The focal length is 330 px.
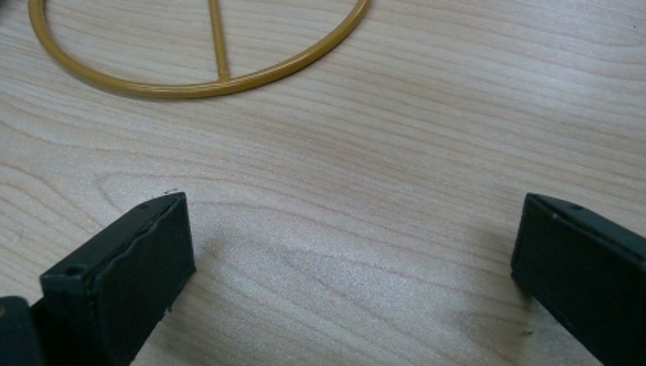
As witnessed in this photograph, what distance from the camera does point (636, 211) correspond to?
9.9 cm

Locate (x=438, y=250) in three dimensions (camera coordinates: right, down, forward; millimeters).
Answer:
(33, 19, 94)

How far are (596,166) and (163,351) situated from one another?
0.137 m

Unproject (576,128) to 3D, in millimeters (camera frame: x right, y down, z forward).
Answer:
(87, -18, 113)

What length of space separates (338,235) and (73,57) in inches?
5.02

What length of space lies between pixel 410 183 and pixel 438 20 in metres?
0.079

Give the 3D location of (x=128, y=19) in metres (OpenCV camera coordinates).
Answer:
(-0.083, -0.070, 0.141)

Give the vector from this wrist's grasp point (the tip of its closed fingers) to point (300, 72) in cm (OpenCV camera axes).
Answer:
(-1.7, -4.8, 1.3)

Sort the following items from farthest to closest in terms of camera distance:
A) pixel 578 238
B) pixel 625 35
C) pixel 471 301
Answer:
pixel 625 35, pixel 471 301, pixel 578 238

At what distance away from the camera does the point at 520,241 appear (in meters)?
0.077

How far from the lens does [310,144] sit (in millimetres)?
111

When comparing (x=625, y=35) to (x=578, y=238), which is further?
(x=625, y=35)

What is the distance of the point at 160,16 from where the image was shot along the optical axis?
14.2cm

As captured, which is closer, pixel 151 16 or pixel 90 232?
pixel 90 232

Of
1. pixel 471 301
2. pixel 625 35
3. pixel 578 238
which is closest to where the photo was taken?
pixel 578 238

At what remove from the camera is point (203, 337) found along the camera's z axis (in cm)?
8.4

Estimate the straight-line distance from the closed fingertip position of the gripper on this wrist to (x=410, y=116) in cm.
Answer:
3.7

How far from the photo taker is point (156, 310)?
0.224 ft

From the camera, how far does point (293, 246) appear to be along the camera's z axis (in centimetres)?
9.5

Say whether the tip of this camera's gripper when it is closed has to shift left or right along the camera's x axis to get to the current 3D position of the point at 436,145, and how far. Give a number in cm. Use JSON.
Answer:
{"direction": "right", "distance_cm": 2.9}

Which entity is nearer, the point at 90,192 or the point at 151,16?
the point at 90,192

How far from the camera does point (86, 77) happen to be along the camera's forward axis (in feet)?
0.398

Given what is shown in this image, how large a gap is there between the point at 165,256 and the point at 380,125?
7.7 cm

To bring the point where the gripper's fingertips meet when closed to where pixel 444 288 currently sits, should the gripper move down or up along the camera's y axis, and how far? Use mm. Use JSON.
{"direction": "down", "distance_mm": 22}

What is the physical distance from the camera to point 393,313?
0.283 ft

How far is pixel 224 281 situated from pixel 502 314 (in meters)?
0.074
